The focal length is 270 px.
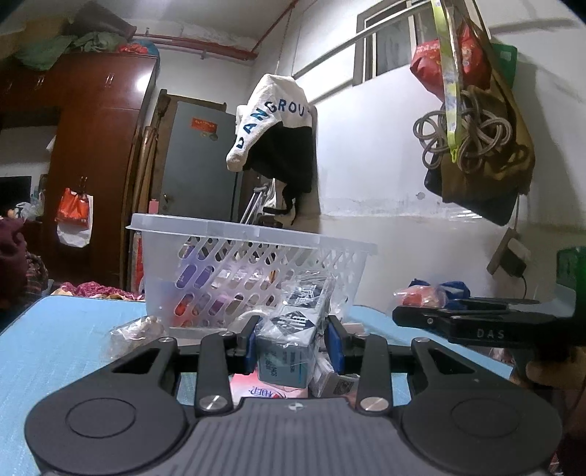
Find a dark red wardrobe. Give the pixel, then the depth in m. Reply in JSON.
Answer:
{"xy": [95, 147], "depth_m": 1.696}

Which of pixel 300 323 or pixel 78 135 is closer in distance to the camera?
pixel 300 323

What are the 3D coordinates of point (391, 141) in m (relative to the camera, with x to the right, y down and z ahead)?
(0.397, -0.474, 0.974)

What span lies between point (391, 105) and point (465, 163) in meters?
0.641

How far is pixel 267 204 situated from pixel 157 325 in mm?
1413

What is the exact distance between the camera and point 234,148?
3.979 ft

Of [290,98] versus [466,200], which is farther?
[290,98]

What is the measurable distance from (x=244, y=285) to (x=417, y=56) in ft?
2.814

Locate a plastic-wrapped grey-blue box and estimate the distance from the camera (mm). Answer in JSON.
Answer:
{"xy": [289, 352], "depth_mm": 120}

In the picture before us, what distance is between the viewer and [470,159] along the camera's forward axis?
47.7cm

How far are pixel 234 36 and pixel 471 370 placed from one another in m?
3.642

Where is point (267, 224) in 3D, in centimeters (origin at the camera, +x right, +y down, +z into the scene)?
(-17.1, -24.0, 182.5)

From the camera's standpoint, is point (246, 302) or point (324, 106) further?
point (324, 106)

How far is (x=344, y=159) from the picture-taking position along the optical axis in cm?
123.5

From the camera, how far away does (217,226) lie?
0.223 meters

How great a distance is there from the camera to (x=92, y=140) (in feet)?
5.465

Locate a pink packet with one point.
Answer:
(264, 392)

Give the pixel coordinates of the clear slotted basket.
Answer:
[234,234]

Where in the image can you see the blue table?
(55, 352)

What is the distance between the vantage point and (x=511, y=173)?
0.401m

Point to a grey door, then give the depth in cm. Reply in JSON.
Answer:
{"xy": [198, 165], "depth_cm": 249.0}

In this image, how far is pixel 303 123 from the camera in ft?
4.708

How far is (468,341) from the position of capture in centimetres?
15.3
